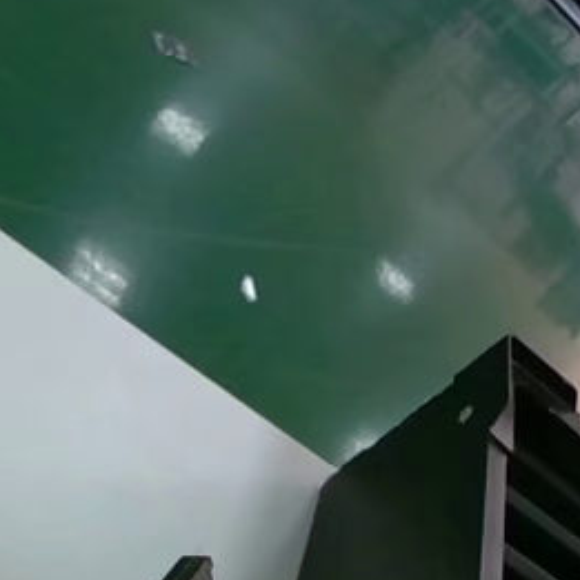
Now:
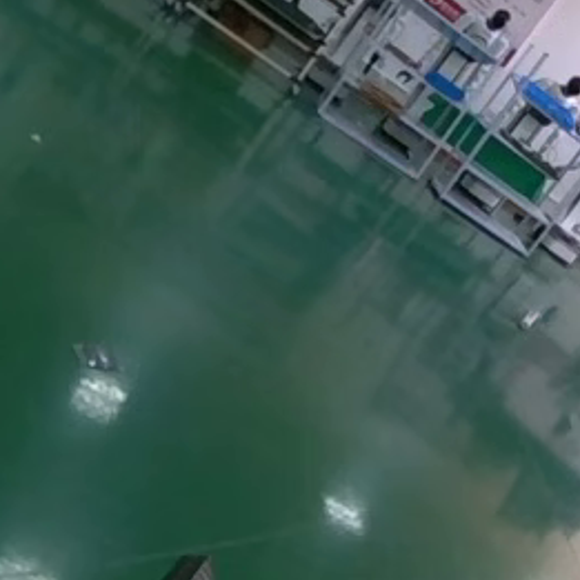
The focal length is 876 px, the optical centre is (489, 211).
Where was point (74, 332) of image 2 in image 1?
[159, 27]
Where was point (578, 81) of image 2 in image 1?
out of view
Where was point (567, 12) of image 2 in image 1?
out of view
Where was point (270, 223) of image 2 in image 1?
out of view
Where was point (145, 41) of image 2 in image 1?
out of view
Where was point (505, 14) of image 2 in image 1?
out of view
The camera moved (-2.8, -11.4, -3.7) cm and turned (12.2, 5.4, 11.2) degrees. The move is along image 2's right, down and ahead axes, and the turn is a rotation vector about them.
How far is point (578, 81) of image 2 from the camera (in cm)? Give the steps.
Same point in image 1: out of view, so can't triangulate
Estimated depth ≈ 781.4 cm
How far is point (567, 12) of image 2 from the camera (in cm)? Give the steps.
Same point in image 1: out of view, so can't triangulate
Estimated depth ≈ 805.6 cm
